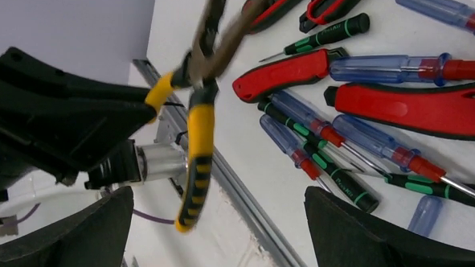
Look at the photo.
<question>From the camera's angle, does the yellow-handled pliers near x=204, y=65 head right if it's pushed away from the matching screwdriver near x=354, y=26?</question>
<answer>no</answer>
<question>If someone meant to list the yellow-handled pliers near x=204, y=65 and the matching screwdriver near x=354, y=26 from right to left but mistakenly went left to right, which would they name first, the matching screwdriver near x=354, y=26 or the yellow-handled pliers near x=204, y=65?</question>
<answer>the yellow-handled pliers</answer>
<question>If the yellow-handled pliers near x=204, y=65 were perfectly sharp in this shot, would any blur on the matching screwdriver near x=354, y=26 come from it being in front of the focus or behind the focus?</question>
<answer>behind the focus</answer>
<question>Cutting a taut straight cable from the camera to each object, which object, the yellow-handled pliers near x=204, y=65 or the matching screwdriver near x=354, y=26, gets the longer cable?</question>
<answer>the matching screwdriver</answer>
